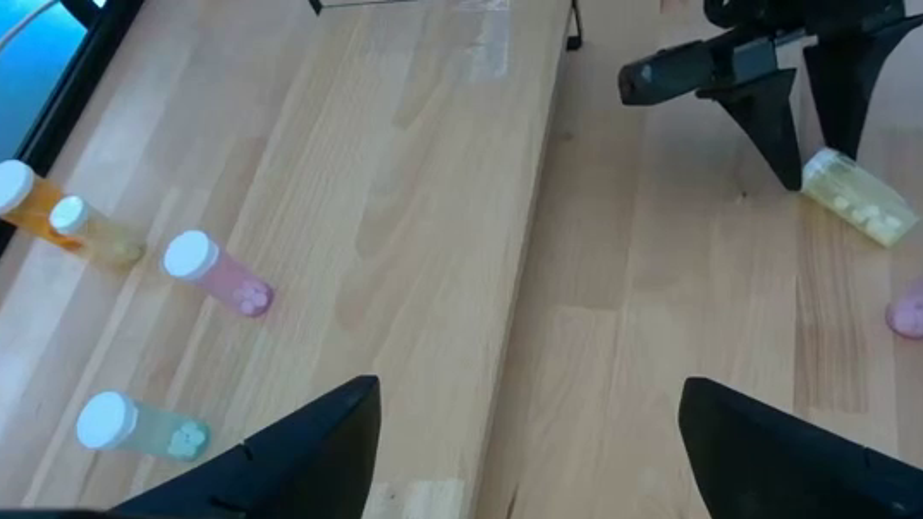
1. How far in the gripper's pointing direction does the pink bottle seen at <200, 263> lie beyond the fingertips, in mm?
roughly 178 millimetres
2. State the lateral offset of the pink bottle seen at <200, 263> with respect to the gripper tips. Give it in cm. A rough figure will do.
left by 15 centimetres
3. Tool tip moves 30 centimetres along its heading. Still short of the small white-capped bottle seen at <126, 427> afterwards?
no
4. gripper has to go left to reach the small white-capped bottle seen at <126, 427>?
yes
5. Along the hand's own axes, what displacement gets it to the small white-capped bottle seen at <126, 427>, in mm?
left by 175 millimetres, then down by 82 millimetres, then forward by 127 millimetres
